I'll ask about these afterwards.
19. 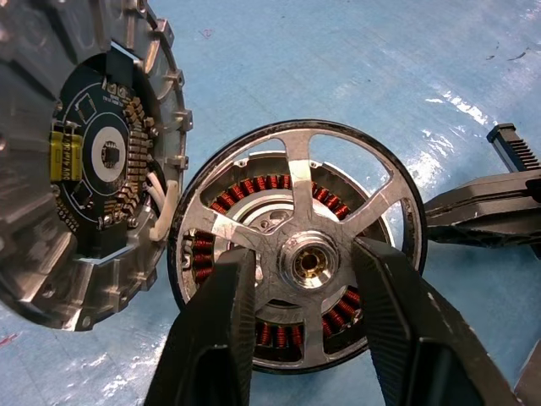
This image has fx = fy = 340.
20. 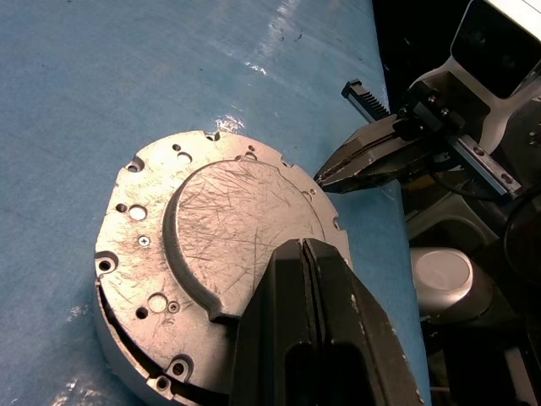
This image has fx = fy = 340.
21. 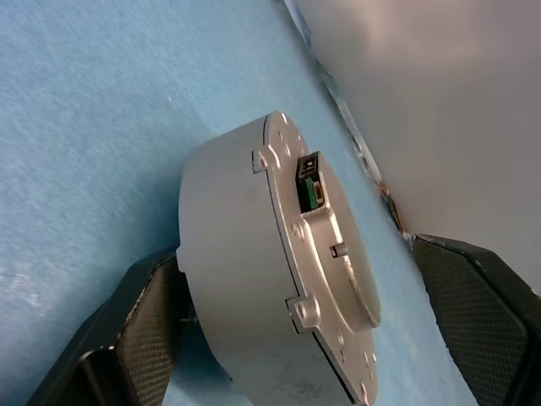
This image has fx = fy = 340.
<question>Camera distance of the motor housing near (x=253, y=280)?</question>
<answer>2.9 in</answer>
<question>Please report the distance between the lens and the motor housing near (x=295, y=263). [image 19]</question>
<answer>3.8 in</answer>
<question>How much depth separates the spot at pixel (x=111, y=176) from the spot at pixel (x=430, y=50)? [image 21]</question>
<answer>10.3 in</answer>
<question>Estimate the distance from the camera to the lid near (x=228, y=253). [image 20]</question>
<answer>3.7 in</answer>
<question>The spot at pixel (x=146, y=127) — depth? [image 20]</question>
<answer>7.0 in</answer>
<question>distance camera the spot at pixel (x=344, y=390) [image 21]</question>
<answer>3.1 in</answer>
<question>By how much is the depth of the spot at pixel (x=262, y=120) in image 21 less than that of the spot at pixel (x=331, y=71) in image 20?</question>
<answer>8.5 in</answer>
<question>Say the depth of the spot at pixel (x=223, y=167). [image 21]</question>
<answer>3.4 in</answer>
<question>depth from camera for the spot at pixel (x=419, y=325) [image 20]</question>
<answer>9.2 in</answer>
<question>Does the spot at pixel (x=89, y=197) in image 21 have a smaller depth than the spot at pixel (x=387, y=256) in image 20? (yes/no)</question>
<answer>Yes</answer>
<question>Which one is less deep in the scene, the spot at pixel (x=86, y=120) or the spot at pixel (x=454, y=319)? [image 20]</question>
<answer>The spot at pixel (x=86, y=120)</answer>
